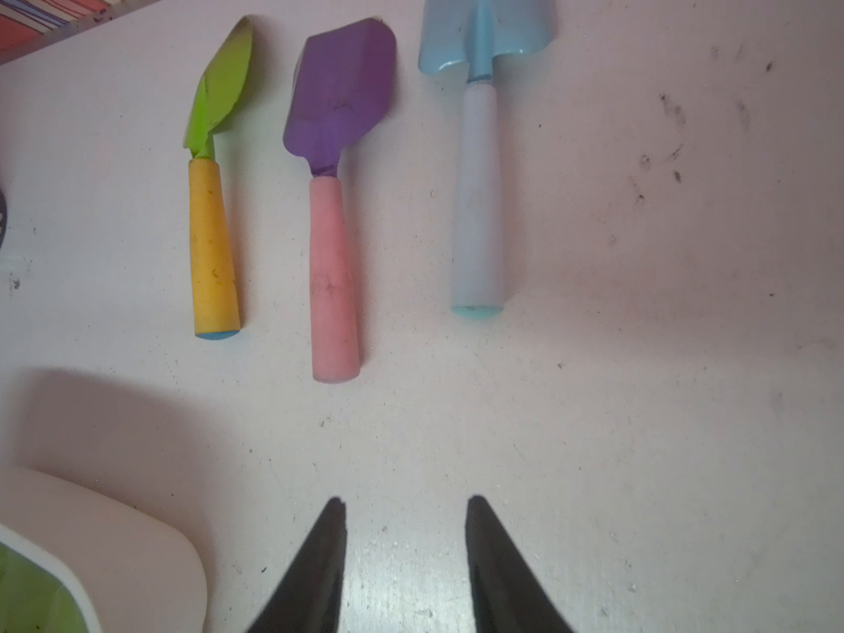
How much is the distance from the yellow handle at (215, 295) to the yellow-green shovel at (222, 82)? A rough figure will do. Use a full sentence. The yellow handle at (215, 295) and the yellow-green shovel at (222, 82) are 0.12 m apart.
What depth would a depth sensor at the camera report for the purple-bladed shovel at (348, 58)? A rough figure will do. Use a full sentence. The z-distance from the camera to the purple-bladed shovel at (348, 58) is 0.20 m.
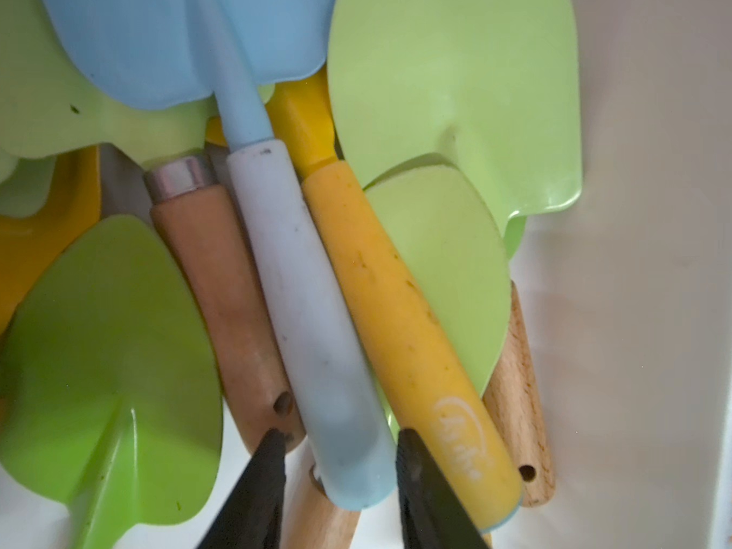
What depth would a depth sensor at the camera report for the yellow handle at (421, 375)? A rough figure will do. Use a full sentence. The z-distance from the camera to the yellow handle at (421, 375) is 0.10 m.
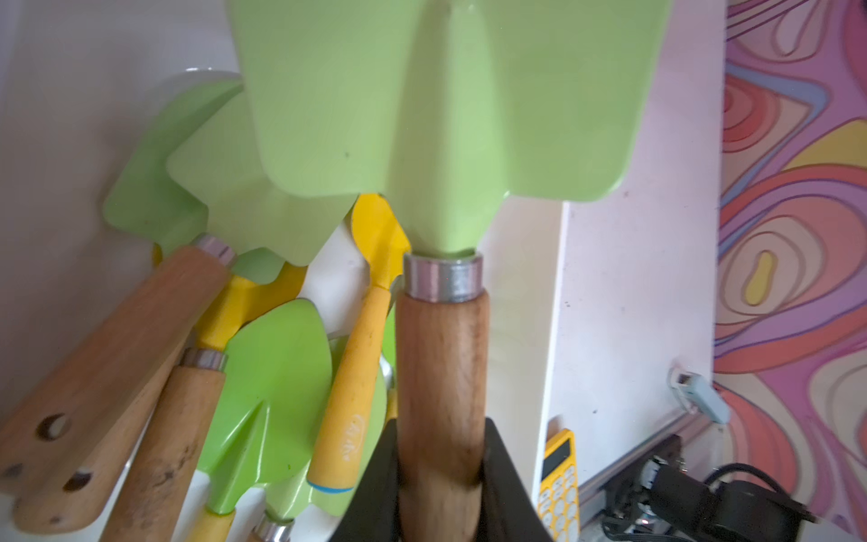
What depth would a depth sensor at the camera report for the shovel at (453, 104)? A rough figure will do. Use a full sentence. The z-distance from the camera to the shovel at (453, 104) is 0.05 m.
